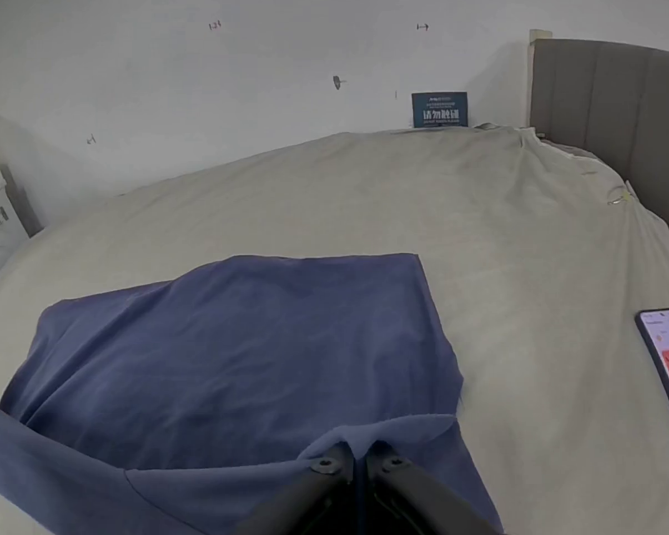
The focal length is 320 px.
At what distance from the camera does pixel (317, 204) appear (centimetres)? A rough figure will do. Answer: Approx. 53 centimetres
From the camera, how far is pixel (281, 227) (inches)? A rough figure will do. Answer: Approx. 19 inches
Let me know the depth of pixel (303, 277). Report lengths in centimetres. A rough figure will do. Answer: Approx. 34 centimetres
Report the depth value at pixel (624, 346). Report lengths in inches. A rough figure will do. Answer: Approx. 8 inches
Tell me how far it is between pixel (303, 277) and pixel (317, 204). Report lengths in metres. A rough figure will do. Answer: Approx. 0.22 metres
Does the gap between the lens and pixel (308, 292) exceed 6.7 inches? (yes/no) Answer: Yes
